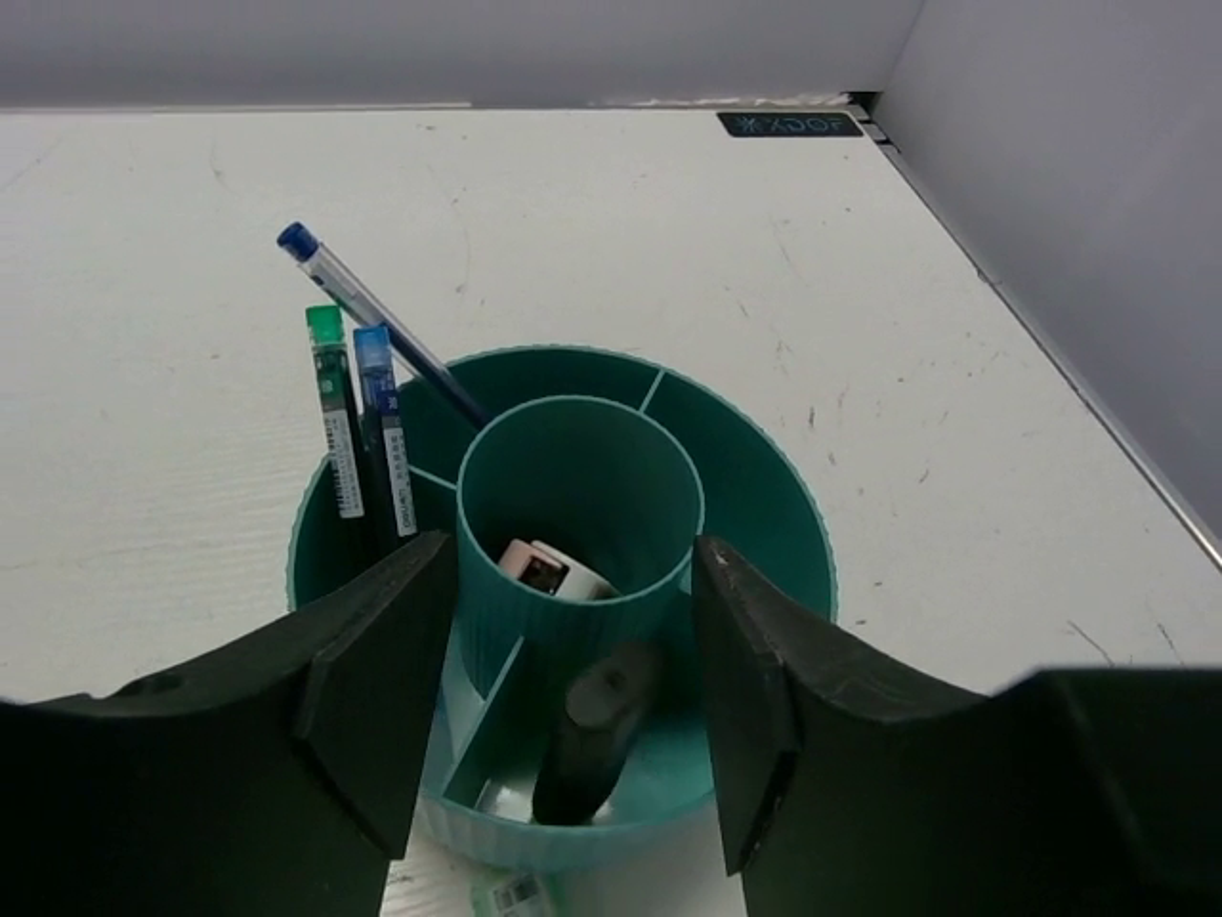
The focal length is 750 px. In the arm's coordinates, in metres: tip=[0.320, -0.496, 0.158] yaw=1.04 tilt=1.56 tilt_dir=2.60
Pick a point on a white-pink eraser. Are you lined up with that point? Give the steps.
White-pink eraser: pixel (556, 568)
Where the gripper would land if lowered straight down: (546, 631)
Error right in the picture ≈ 0.002 m
Error up in the picture ≈ 0.026 m
Picture right, in the arm's axes = (cos(yaw), sin(yaw)) = (cos(1.04), sin(1.04)) = (0.506, 0.862)
Picture up, in the arm's axes = (-sin(yaw), cos(yaw)) = (-0.862, 0.506)
Move = error right * picture right + error up * picture up = 0.002 * (0.506, 0.862) + 0.026 * (-0.862, 0.506) = (-0.021, 0.015) m
Goal = tip + move = (0.320, -0.496) + (-0.021, 0.015) = (0.299, -0.481) m
Distance to move = sqrt((-0.021)^2 + 0.015^2) = 0.026 m
Lined up (within 0.02 m)? 0.026 >= 0.02, so no
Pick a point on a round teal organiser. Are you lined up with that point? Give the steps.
Round teal organiser: pixel (766, 499)
Where the gripper would land if lowered straight down: (546, 631)
Error right in the picture ≈ 0.070 m
Error up in the picture ≈ 0.062 m
Picture right, in the arm's axes = (cos(yaw), sin(yaw)) = (cos(1.04), sin(1.04)) = (0.506, 0.862)
Picture up, in the arm's axes = (-sin(yaw), cos(yaw)) = (-0.862, 0.506)
Move = error right * picture right + error up * picture up = 0.070 * (0.506, 0.862) + 0.062 * (-0.862, 0.506) = (-0.018, 0.092) m
Goal = tip + move = (0.320, -0.496) + (-0.018, 0.092) = (0.302, -0.404) m
Distance to move = sqrt((-0.018)^2 + 0.092^2) = 0.094 m
Lined up (within 0.02 m)? 0.094 >= 0.02, so no
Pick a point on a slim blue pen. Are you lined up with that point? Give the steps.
Slim blue pen: pixel (375, 316)
Where the gripper would land if lowered straight down: (546, 631)
Error right in the picture ≈ -0.054 m
Error up in the picture ≈ 0.082 m
Picture right, in the arm's axes = (cos(yaw), sin(yaw)) = (cos(1.04), sin(1.04)) = (0.506, 0.862)
Picture up, in the arm's axes = (-sin(yaw), cos(yaw)) = (-0.862, 0.506)
Move = error right * picture right + error up * picture up = -0.054 * (0.506, 0.862) + 0.082 * (-0.862, 0.506) = (-0.098, -0.005) m
Goal = tip + move = (0.320, -0.496) + (-0.098, -0.005) = (0.222, -0.501) m
Distance to move = sqrt((-0.098)^2 + (-0.005)^2) = 0.098 m
Lined up (within 0.02 m)? 0.098 >= 0.02, so no
